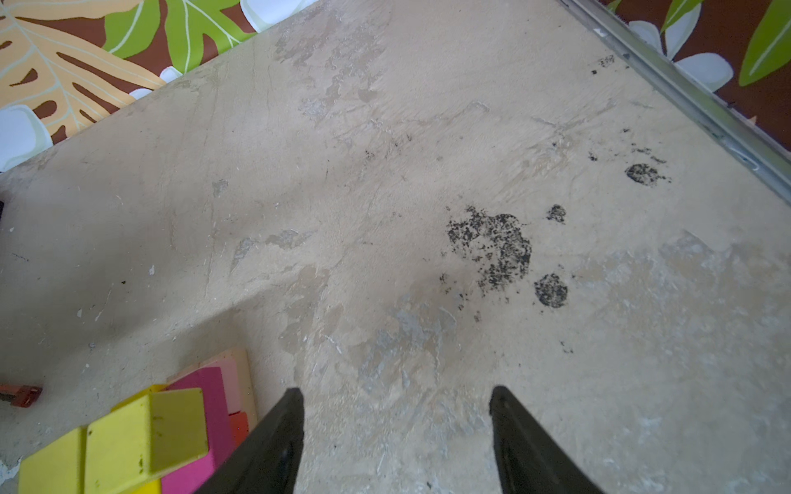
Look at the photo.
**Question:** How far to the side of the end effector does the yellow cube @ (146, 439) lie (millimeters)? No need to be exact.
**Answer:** 99 left

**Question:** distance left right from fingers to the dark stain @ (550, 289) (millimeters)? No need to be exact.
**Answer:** 96 right

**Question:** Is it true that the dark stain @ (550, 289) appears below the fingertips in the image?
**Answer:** no

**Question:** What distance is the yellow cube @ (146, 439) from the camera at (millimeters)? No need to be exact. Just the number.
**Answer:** 112

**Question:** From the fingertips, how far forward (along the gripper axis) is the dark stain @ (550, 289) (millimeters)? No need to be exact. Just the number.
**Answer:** 77

